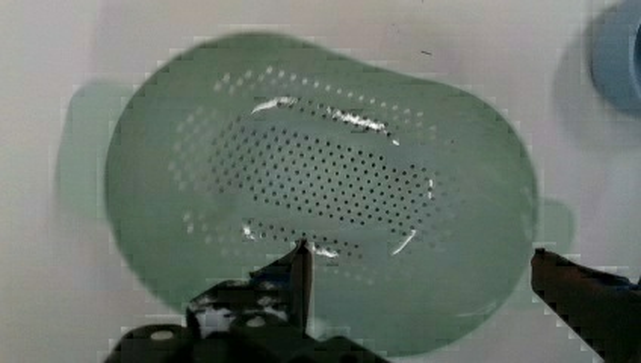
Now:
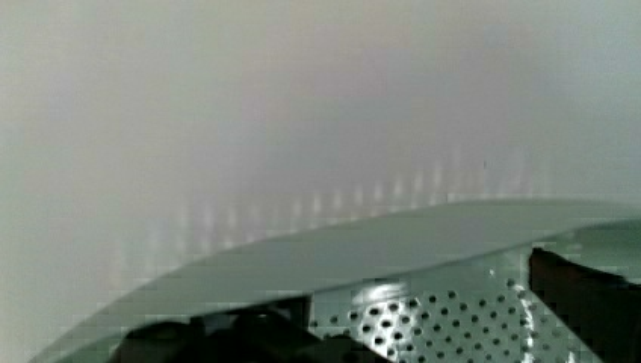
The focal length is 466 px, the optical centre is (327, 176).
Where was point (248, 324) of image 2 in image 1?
on the gripper
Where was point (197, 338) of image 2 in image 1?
on the gripper
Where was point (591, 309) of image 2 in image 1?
on the gripper
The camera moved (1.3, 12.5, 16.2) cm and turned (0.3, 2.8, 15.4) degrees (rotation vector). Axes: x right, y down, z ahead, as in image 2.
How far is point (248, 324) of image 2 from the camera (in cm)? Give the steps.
Same point in image 1: it moves with the camera, so can't triangulate
Depth by eye ≈ 10.2 cm
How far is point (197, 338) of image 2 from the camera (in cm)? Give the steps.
Same point in image 1: it moves with the camera, so can't triangulate
Depth by eye ≈ 9.7 cm
